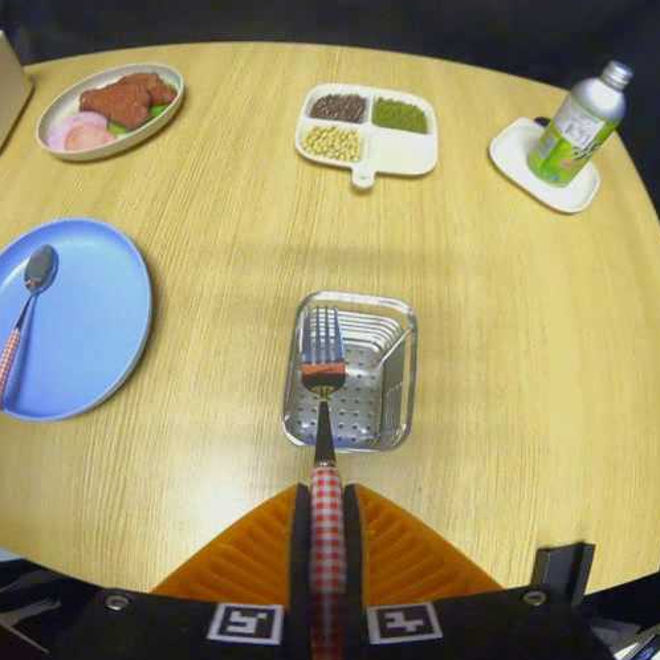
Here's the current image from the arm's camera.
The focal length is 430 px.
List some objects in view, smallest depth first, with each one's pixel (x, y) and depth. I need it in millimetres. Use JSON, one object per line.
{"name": "green silver bottle", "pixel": [594, 108], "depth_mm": 306}
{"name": "white divided dish", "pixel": [385, 150], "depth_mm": 418}
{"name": "white divided dish", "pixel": [509, 150], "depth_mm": 440}

